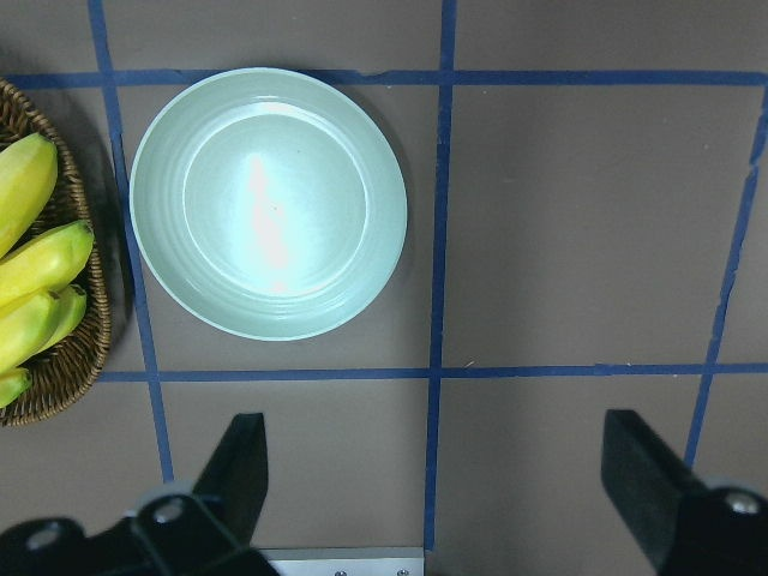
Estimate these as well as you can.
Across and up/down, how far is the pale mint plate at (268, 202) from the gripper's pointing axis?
11.1 cm to the left, then 4.6 cm up
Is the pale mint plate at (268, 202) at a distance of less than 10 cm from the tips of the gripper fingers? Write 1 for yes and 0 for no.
0
